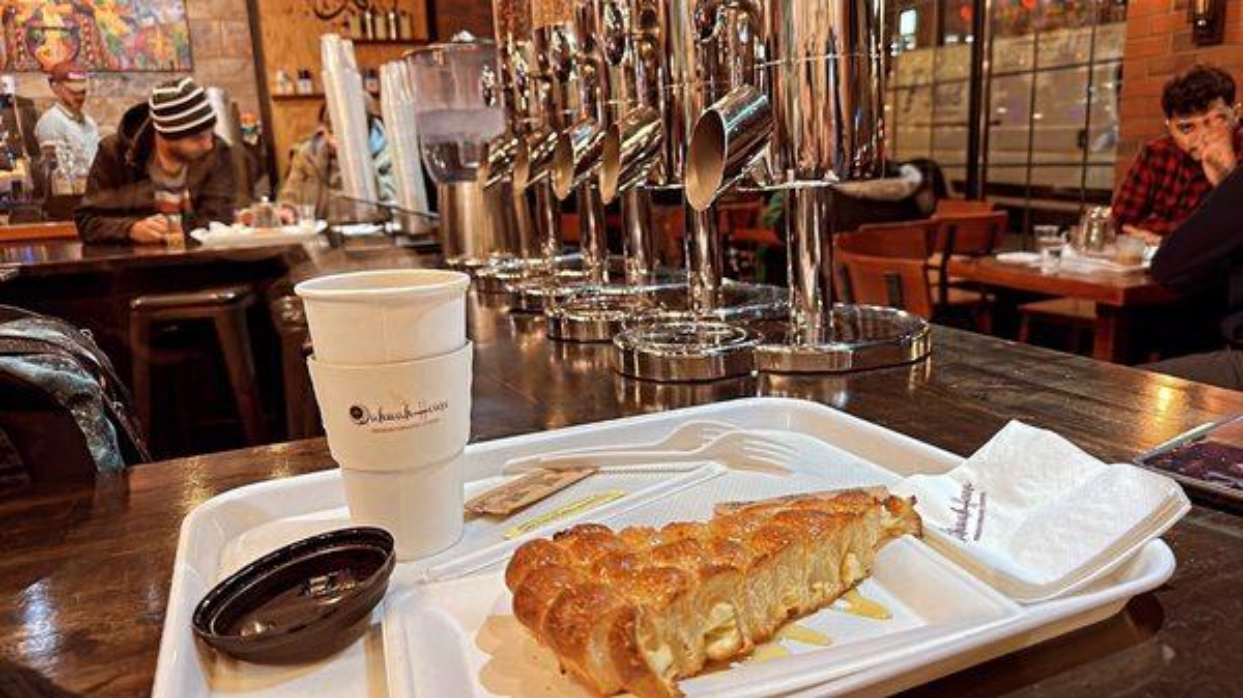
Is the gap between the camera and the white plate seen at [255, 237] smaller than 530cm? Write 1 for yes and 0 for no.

1

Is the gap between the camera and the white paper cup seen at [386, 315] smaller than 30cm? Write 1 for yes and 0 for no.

0

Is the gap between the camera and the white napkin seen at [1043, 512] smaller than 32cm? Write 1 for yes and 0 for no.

0

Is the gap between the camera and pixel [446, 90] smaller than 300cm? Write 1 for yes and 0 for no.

1

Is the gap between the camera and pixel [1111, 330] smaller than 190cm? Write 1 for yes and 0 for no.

0

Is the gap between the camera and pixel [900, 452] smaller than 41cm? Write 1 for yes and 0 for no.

0

